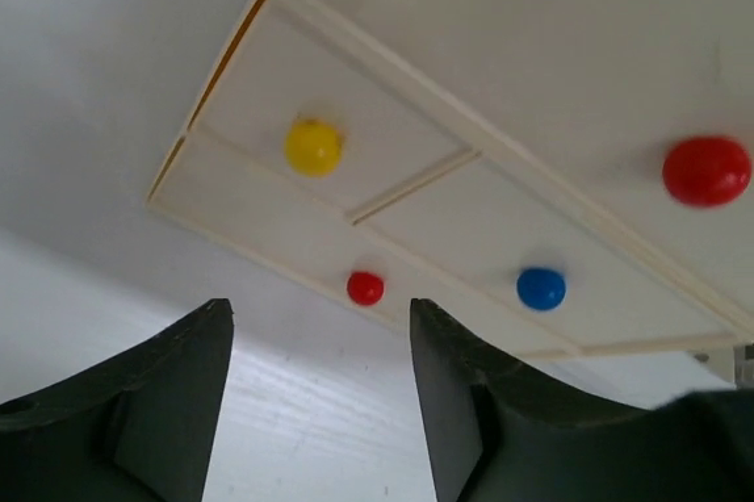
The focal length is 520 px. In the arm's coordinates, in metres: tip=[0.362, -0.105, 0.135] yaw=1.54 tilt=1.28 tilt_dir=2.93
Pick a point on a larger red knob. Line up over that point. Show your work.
Larger red knob: pixel (704, 170)
Where the gripper would land: (195, 361)
Offset right in the picture ≈ 0.066 m
Offset up in the picture ≈ 0.027 m
Picture right, in the arm's axes = (cos(yaw), sin(yaw)) = (cos(1.54), sin(1.54)) = (0.031, 1.000)
Picture up, in the arm's axes = (-sin(yaw), cos(yaw)) = (-1.000, 0.031)
Move = offset right × picture right + offset up × picture up = 0.066 × (0.031, 1.000) + 0.027 × (-1.000, 0.031) = (-0.025, 0.067) m
Goal = tip + move = (0.362, -0.105) + (-0.025, 0.067) = (0.337, -0.038) m
Distance to move = √((-0.025)² + 0.067²) = 0.072 m
Lined up already (within 0.02 m)? 0.072 ≥ 0.02, so no
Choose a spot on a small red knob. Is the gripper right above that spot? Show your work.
Small red knob: pixel (367, 287)
Where the gripper would land: (195, 361)
Offset right in the picture ≈ 0.070 m
Offset up in the picture ≈ 0.036 m
Picture right, in the arm's axes = (cos(yaw), sin(yaw)) = (cos(1.54), sin(1.54)) = (0.031, 1.000)
Picture up, in the arm's axes = (-sin(yaw), cos(yaw)) = (-1.000, 0.031)
Move = offset right × picture right + offset up × picture up = 0.070 × (0.031, 1.000) + 0.036 × (-1.000, 0.031) = (-0.034, 0.071) m
Goal = tip + move = (0.362, -0.105) + (-0.034, 0.071) = (0.328, -0.034) m
Distance to move = √((-0.034)² + 0.071²) = 0.079 m
Lined up (within 0.02 m)? 0.079 ≥ 0.02, so no
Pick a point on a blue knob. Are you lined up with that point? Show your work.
Blue knob: pixel (540, 287)
Where the gripper would land: (195, 361)
Offset right in the picture ≈ 0.101 m
Offset up in the picture ≈ 0.021 m
Picture right, in the arm's axes = (cos(yaw), sin(yaw)) = (cos(1.54), sin(1.54)) = (0.031, 1.000)
Picture up, in the arm's axes = (-sin(yaw), cos(yaw)) = (-1.000, 0.031)
Move = offset right × picture right + offset up × picture up = 0.101 × (0.031, 1.000) + 0.021 × (-1.000, 0.031) = (-0.018, 0.102) m
Goal = tip + move = (0.362, -0.105) + (-0.018, 0.102) = (0.344, -0.003) m
Distance to move = √((-0.018)² + 0.102²) = 0.104 m
Lined up (within 0.02 m)? 0.104 ≥ 0.02, so no
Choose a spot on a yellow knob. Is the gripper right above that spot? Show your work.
Yellow knob: pixel (314, 147)
Where the gripper would land: (195, 361)
Offset right in the picture ≈ -0.003 m
Offset up in the picture ≈ 0.052 m
Picture right, in the arm's axes = (cos(yaw), sin(yaw)) = (cos(1.54), sin(1.54)) = (0.031, 1.000)
Picture up, in the arm's axes = (-sin(yaw), cos(yaw)) = (-1.000, 0.031)
Move = offset right × picture right + offset up × picture up = -0.003 × (0.031, 1.000) + 0.052 × (-1.000, 0.031) = (-0.052, -0.001) m
Goal = tip + move = (0.362, -0.105) + (-0.052, -0.001) = (0.310, -0.106) m
Distance to move = √((-0.052)² + (-0.001)²) = 0.052 m
Lined up (within 0.02 m)? 0.052 ≥ 0.02, so no
